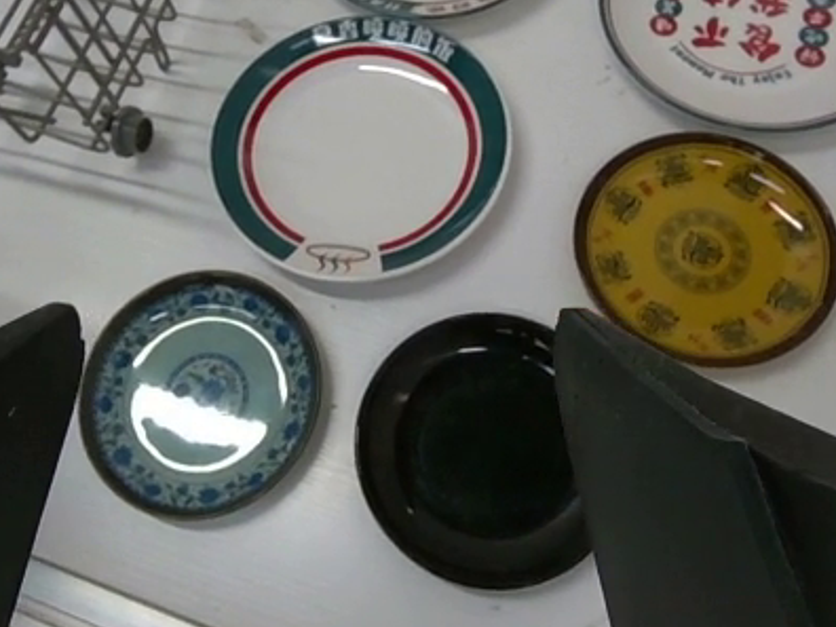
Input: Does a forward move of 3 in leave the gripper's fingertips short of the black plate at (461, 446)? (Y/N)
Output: Y
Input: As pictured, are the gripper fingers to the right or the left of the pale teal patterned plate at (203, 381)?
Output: Right
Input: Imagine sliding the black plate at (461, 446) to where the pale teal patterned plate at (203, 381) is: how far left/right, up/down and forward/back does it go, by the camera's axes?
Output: Left 6.0 in, then up 1.2 in, then forward 1.6 in
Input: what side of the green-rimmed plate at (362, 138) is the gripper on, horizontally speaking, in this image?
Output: Left
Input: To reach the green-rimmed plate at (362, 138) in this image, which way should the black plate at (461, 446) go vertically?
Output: Up
